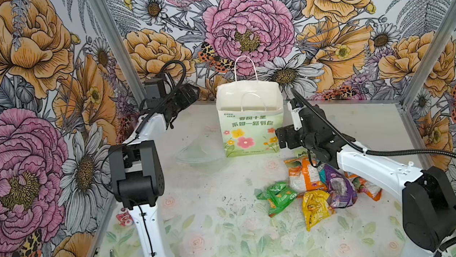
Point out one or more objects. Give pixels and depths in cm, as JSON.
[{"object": "yellow snack packet", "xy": [317, 208], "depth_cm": 85.3}, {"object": "green snack packet", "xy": [279, 196], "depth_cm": 87.2}, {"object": "purple Fox's berries packet", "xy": [342, 193], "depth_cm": 88.6}]
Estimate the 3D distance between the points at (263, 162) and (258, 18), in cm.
52.5
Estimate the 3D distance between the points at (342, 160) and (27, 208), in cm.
75.4
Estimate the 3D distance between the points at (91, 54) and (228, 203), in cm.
66.7
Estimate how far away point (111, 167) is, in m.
0.578
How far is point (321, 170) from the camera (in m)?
0.948
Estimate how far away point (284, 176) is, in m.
0.996
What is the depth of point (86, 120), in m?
0.871
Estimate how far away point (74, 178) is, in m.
0.815
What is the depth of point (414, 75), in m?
1.164
